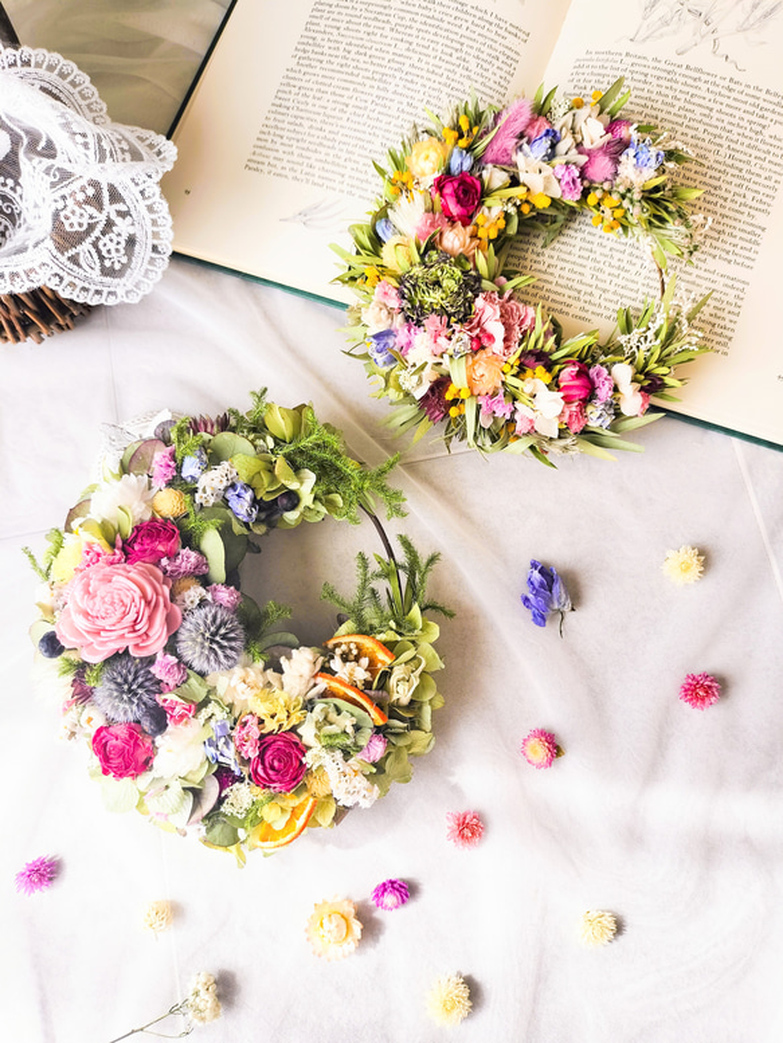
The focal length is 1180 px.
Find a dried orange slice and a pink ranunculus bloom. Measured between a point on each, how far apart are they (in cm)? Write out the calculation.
Dried orange slice: at (352, 697), depth ≈ 61.7 cm
Pink ranunculus bloom: at (118, 612), depth ≈ 58.9 cm
Offset in the image plane ≈ 12.5 cm
Depth offset = 61.7 - 58.9 = 2.8 cm
Straight-line distance = √(offset in the image plane² + depth offset²) = √(12.5² + 2.8²) = 12.8 cm
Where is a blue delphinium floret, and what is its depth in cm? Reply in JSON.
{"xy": [545, 593], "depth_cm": 69.5}
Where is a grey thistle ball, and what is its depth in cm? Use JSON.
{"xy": [210, 639], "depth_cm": 60.6}
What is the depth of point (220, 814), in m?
0.62
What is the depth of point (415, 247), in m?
0.65
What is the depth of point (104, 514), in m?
0.63
